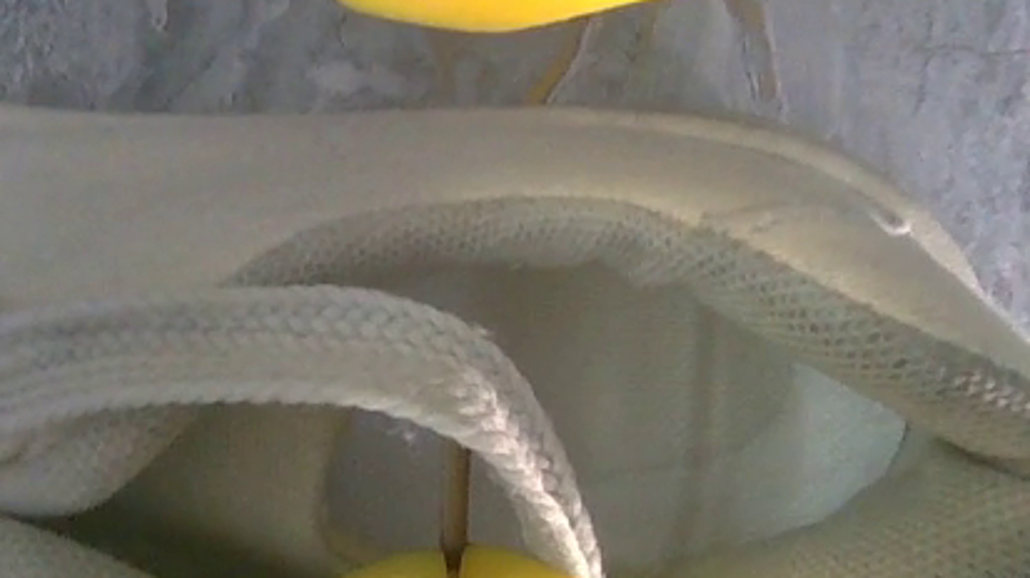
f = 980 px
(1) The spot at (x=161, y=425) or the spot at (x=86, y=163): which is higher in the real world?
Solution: the spot at (x=161, y=425)
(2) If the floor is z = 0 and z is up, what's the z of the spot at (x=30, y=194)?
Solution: about 0.060 m
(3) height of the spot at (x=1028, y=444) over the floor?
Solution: about 0.089 m
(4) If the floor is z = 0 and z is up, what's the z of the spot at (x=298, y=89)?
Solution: about 0.000 m
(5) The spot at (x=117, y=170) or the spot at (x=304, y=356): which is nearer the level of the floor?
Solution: the spot at (x=117, y=170)
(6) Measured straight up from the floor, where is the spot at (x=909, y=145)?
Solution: about 0.000 m
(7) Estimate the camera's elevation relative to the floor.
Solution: about 0.172 m
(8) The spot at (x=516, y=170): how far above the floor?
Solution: about 0.071 m
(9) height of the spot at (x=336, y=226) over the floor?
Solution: about 0.079 m
